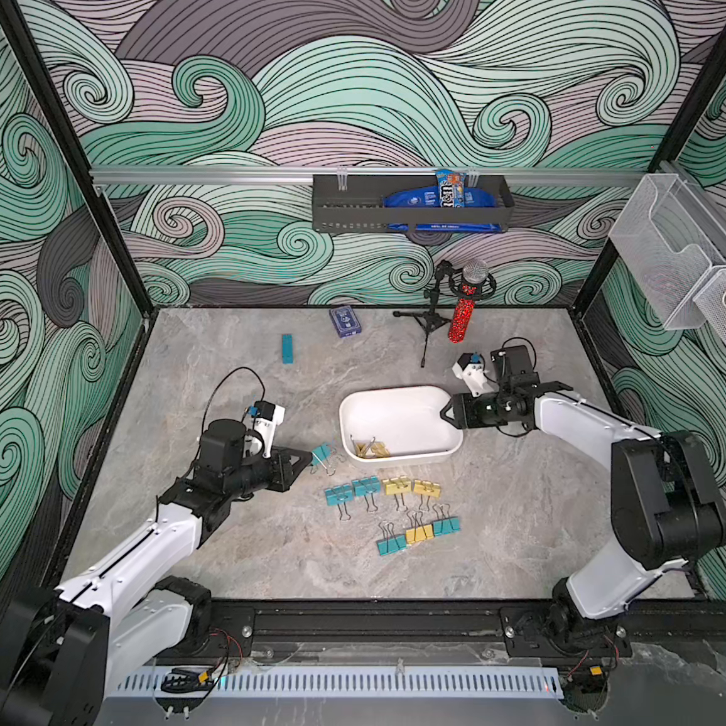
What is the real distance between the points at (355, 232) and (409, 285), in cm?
23.1
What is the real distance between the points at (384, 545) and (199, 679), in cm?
35.8
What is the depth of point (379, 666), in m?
0.726
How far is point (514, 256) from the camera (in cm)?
116.3
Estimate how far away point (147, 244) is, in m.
1.134
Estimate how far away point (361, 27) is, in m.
0.777
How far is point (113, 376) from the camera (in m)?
1.113
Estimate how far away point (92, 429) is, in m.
1.023
